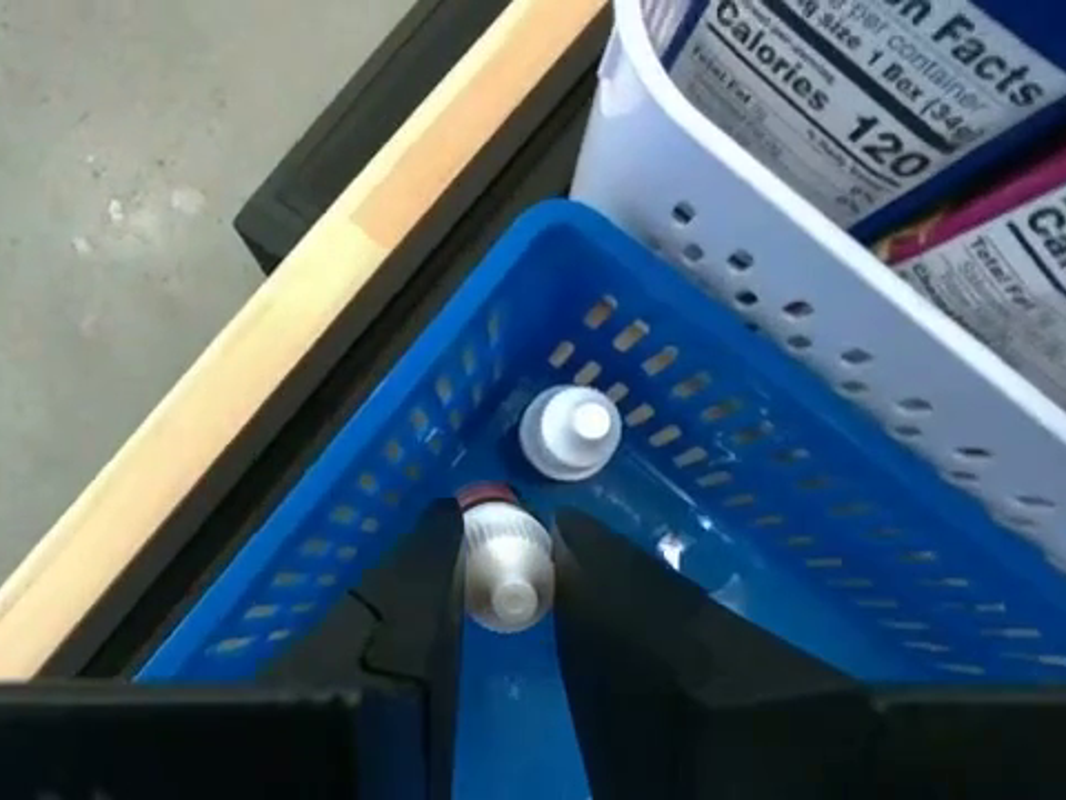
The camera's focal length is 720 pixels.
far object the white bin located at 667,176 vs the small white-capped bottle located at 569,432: The small white-capped bottle.
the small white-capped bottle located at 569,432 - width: 0.016 metres.
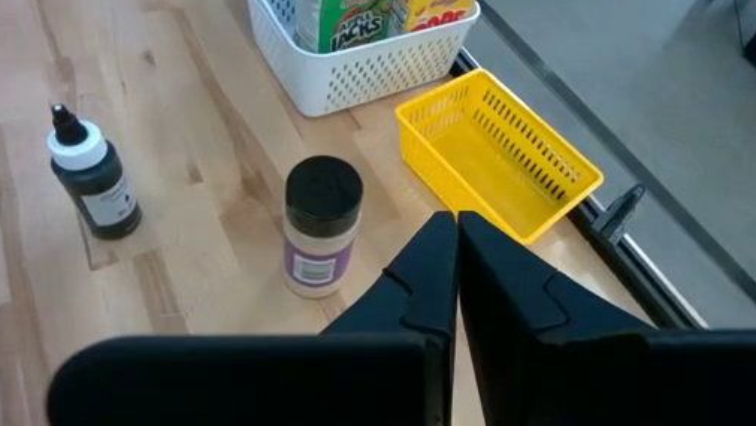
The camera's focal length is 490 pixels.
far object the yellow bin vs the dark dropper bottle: The yellow bin.
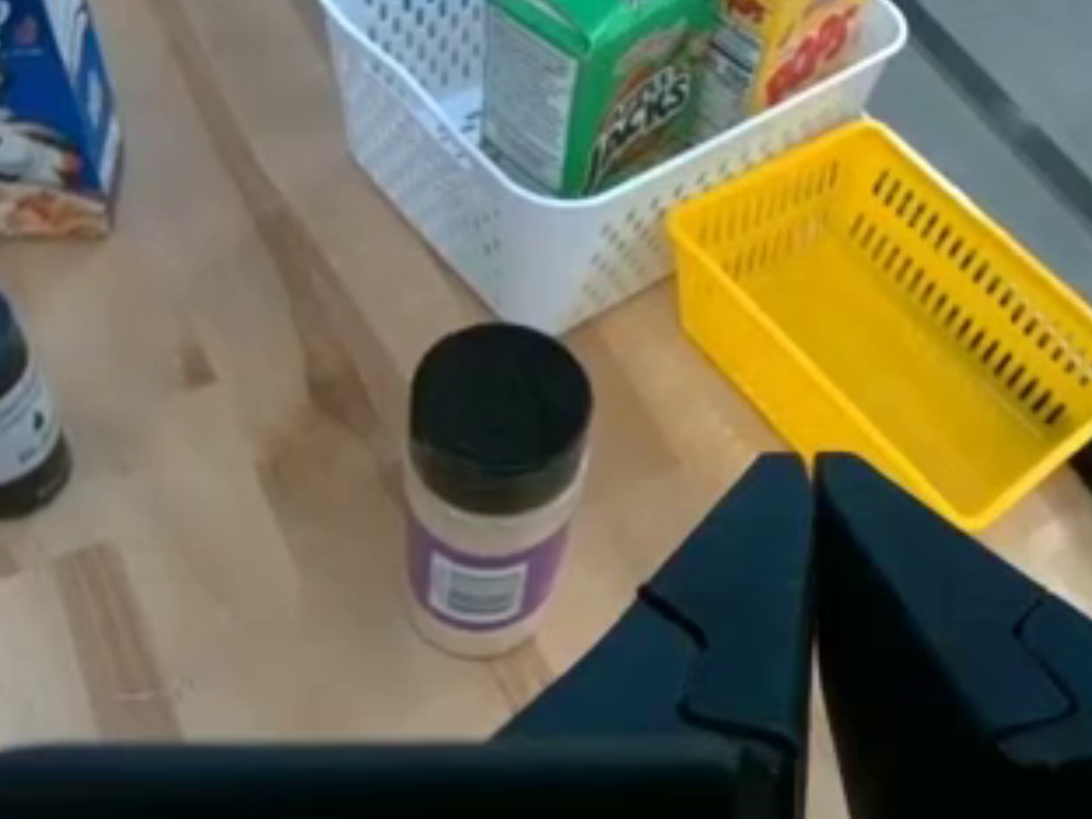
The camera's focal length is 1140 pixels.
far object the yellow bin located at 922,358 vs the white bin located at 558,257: The yellow bin.
